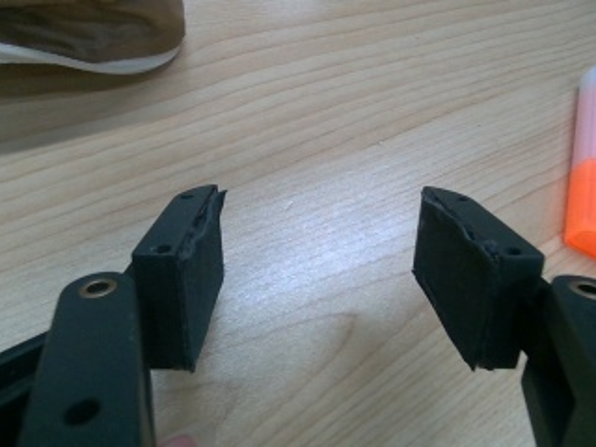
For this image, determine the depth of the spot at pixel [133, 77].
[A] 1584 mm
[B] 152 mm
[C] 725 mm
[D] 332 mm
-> [B] 152 mm
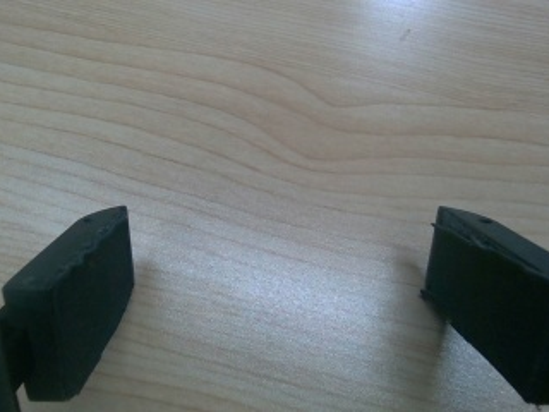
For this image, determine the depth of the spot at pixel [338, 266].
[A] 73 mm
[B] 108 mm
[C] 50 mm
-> [B] 108 mm
